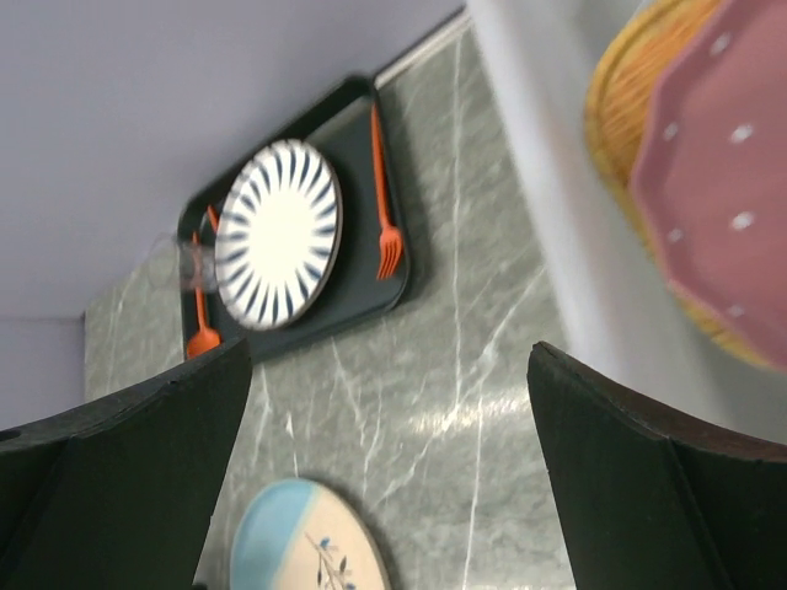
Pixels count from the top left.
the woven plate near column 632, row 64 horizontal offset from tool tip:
123mm to the right
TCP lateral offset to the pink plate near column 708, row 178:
146mm to the right
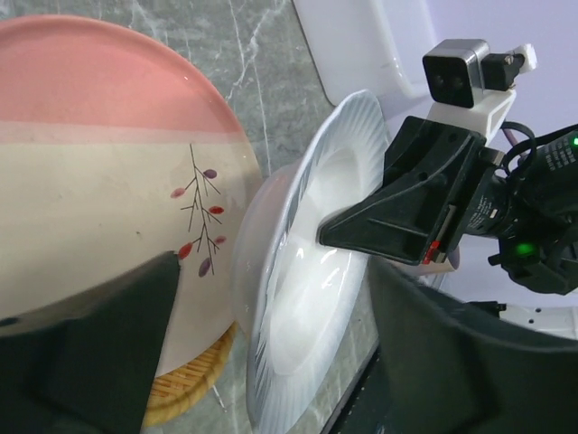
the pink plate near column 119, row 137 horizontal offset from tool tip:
95mm to the left
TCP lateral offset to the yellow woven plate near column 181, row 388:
61mm to the left
